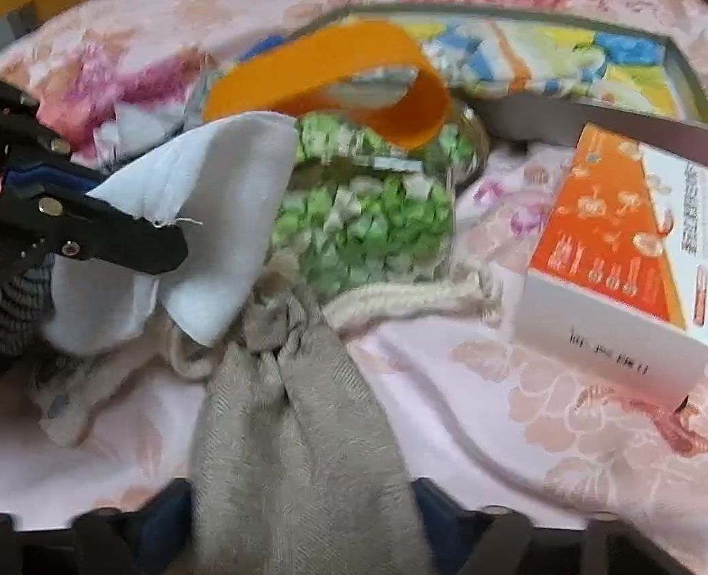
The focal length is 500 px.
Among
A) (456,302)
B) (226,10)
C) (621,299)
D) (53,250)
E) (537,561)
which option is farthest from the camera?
(226,10)

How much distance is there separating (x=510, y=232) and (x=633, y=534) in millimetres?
186

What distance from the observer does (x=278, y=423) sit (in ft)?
0.491

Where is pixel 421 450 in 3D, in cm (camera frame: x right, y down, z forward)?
(2.4, 5.5, 16.5)

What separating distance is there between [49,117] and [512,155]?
14.12 inches

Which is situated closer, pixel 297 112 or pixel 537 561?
pixel 537 561

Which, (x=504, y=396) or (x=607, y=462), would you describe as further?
(x=504, y=396)

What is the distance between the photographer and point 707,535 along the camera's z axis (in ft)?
0.345

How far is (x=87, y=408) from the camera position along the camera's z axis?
0.564 feet

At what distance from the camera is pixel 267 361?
0.531 feet

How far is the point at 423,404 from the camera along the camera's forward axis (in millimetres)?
177

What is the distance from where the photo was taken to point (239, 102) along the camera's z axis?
179 millimetres

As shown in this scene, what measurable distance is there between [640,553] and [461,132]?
8.98 inches

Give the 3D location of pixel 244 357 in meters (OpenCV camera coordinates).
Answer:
(-0.036, 0.023, 0.164)

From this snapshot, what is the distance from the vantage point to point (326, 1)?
54.8cm

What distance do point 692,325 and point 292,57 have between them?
0.581ft

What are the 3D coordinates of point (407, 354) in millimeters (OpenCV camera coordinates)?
(21, 25, 190)

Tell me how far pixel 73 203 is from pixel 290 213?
9.7 cm

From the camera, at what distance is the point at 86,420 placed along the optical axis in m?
0.172

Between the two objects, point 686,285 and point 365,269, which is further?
point 365,269

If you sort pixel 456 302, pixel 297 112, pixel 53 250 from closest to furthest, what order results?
pixel 53 250 → pixel 297 112 → pixel 456 302

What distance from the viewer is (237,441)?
0.136m

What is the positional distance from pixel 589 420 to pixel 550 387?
0.064ft
